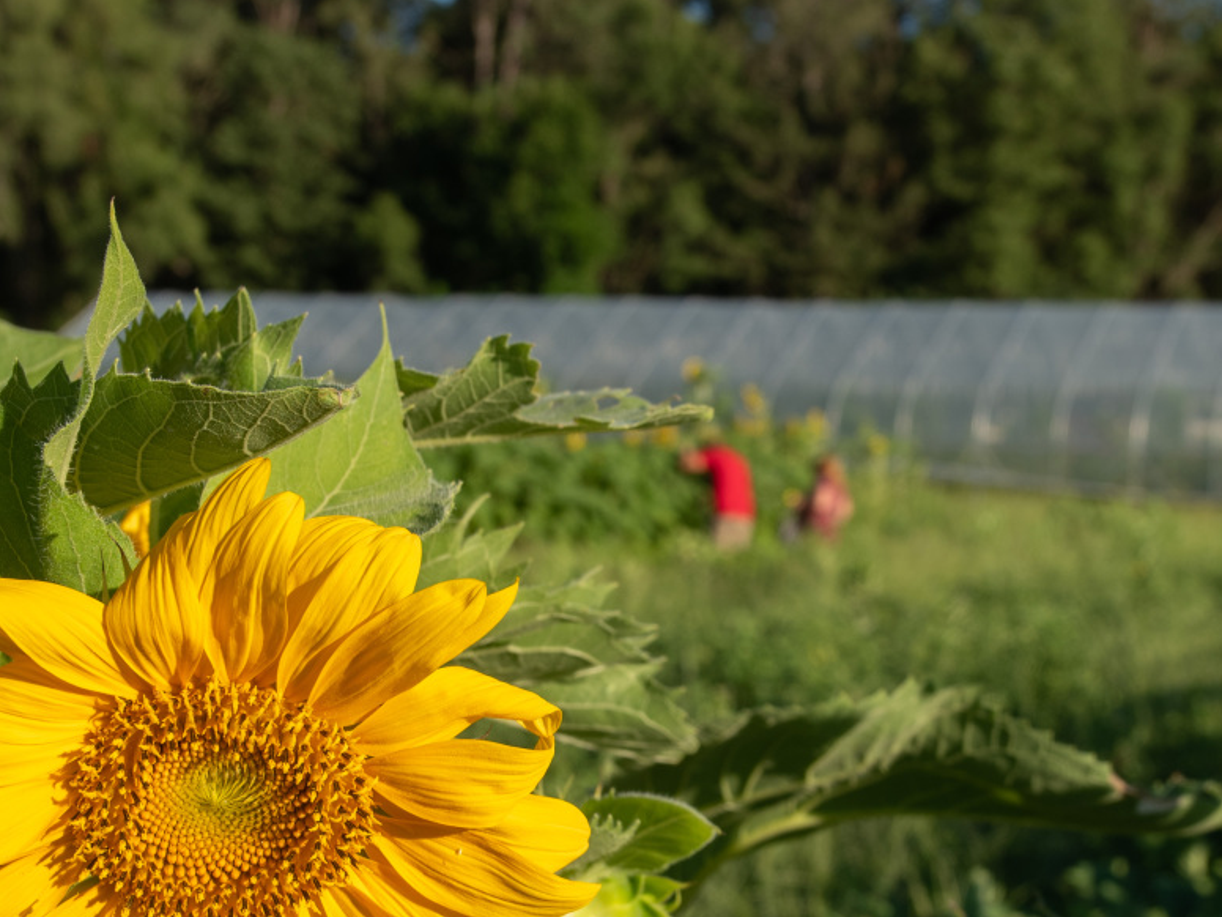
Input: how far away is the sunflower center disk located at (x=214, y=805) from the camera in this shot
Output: ~457 millimeters
